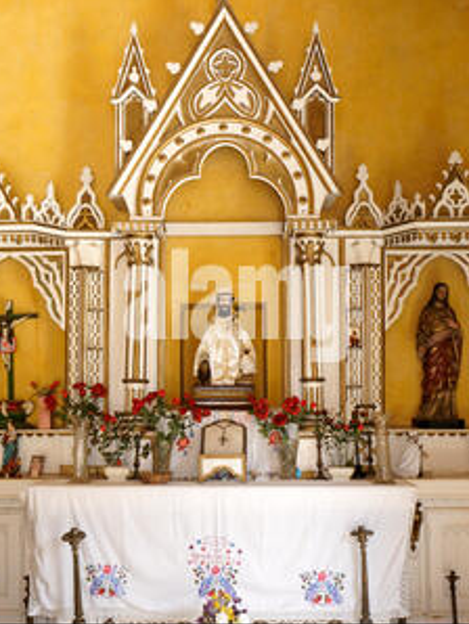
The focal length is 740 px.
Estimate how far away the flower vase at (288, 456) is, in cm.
690.2
